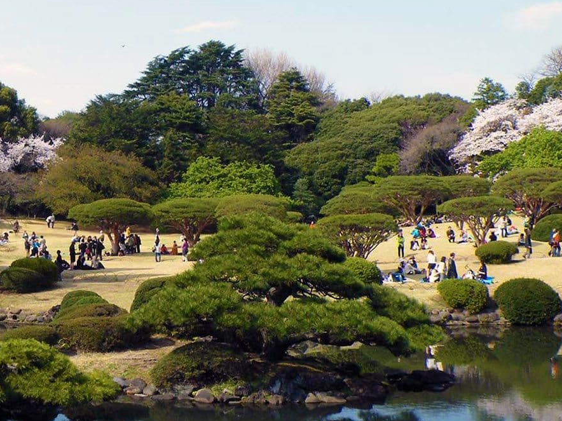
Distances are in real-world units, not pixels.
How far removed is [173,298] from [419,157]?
47214 millimetres

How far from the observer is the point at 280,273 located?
1689 centimetres

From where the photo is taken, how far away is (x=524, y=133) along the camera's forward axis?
60.3m

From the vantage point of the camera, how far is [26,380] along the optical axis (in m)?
14.2

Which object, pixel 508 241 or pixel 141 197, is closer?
pixel 508 241

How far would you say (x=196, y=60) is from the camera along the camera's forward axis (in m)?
75.2

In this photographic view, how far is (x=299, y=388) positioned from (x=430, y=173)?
152 feet

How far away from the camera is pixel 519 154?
5341cm

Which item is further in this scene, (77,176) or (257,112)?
(257,112)

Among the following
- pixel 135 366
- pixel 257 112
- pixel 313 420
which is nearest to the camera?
pixel 313 420

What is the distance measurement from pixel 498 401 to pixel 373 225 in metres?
16.9

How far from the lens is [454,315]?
28.4 meters

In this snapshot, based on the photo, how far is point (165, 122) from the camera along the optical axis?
59859mm

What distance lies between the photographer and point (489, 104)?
67848 mm

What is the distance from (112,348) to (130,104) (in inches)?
1832

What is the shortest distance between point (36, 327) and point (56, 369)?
20.1 ft

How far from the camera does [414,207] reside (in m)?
48.3

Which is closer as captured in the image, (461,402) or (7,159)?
(461,402)

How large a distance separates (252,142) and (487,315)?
33.3 meters

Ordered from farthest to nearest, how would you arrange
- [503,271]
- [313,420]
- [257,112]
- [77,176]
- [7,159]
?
[257,112], [7,159], [77,176], [503,271], [313,420]

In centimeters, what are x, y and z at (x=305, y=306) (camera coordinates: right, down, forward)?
(43, 172, 1664)

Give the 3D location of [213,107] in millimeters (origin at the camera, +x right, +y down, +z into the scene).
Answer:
(-5091, -7753, 69927)

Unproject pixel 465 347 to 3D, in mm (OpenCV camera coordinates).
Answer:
(4720, 3534, 24298)
